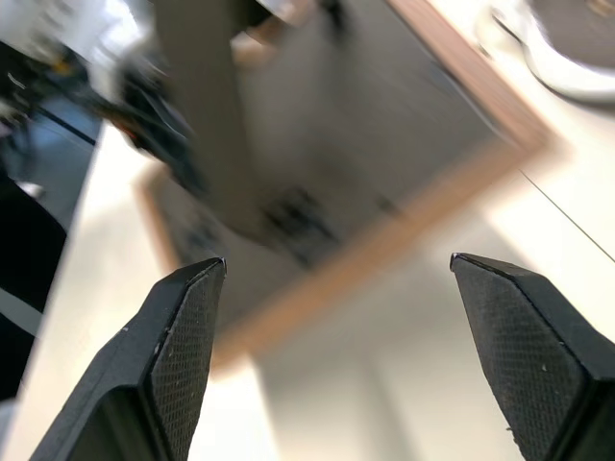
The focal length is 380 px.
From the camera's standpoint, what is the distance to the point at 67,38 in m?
0.207

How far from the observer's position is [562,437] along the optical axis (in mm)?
62

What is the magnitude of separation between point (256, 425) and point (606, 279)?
0.215 metres

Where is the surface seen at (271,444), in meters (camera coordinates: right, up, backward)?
(-0.018, -0.123, -0.216)

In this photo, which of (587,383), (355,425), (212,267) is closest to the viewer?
(587,383)

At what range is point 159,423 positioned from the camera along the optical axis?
6.1 centimetres

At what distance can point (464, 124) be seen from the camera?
0.151 m

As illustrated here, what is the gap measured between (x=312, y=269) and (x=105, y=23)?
0.168 meters

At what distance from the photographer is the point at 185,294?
7.4cm

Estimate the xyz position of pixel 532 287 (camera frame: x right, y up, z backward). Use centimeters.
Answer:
(4.5, -1.1, -7.3)

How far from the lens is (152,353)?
0.199 feet

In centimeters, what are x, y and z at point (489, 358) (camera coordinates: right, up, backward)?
(4.2, -2.9, -8.4)

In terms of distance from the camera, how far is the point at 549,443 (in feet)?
0.211

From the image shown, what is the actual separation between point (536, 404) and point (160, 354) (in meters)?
0.066

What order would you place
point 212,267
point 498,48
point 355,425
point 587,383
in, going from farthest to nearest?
1. point 498,48
2. point 355,425
3. point 212,267
4. point 587,383

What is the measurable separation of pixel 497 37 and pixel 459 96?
24.9cm

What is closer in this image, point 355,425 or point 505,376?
point 505,376

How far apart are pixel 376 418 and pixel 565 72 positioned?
0.275m

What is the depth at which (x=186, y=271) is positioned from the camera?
0.088 metres

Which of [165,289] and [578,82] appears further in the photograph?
[578,82]

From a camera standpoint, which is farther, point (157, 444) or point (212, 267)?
point (212, 267)

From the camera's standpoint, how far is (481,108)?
0.152 m

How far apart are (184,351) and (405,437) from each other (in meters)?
0.166
